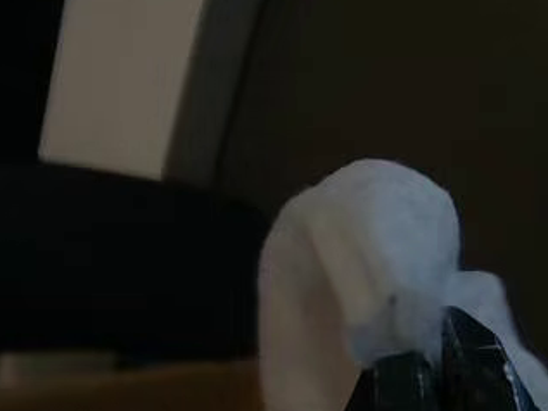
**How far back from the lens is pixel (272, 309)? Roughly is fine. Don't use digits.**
five inches

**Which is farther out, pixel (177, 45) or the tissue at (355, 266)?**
pixel (177, 45)

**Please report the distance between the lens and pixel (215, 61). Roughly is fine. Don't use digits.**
thirty-one inches

